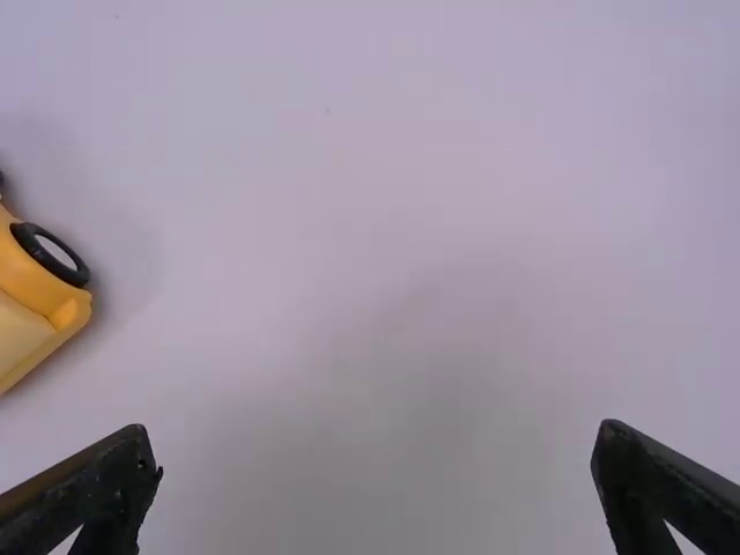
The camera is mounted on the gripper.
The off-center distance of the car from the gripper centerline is 4 in to the left.
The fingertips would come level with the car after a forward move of 2 in.
